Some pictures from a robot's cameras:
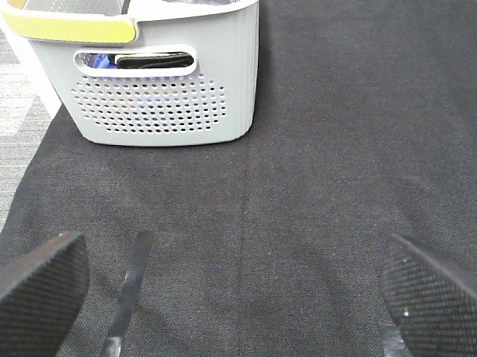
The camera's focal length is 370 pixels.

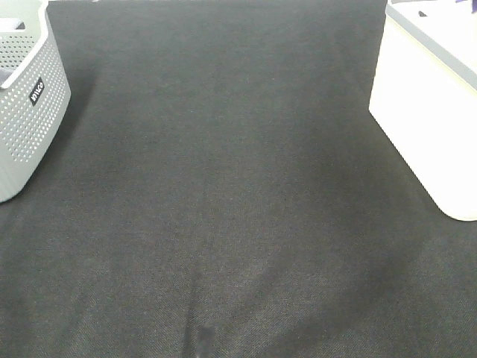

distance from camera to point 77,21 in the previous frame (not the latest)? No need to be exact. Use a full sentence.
The image puts point 77,21 in the previous frame (not the latest) at a depth of 0.33 m.
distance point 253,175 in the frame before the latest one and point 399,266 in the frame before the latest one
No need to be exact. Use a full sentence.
Taking depth into account, point 253,175 in the frame before the latest one and point 399,266 in the frame before the latest one are 0.33 m apart.
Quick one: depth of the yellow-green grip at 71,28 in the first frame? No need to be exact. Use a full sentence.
Relative to the camera, the yellow-green grip at 71,28 in the first frame sits at a depth of 0.33 m.
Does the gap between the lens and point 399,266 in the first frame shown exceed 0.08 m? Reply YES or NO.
YES
